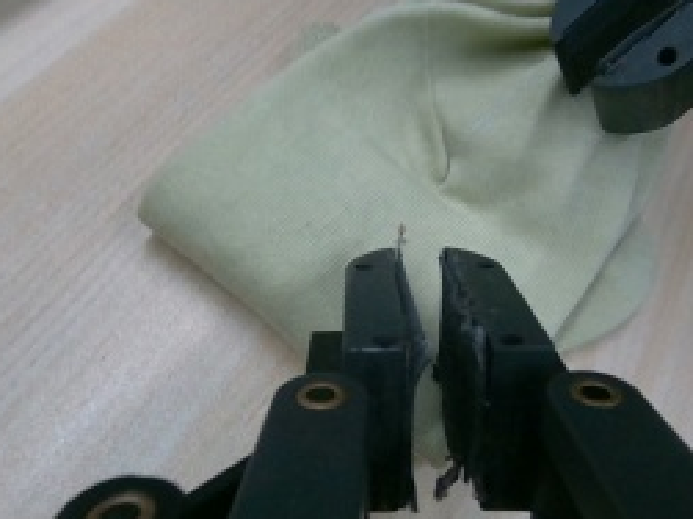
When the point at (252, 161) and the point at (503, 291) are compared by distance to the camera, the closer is the point at (503, 291).
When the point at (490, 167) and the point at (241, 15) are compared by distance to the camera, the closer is the point at (490, 167).
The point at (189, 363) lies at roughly 120 mm from the camera.
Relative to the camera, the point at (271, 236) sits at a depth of 104 mm.
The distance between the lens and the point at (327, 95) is 114 mm.
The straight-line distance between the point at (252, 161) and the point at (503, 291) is 50 mm.
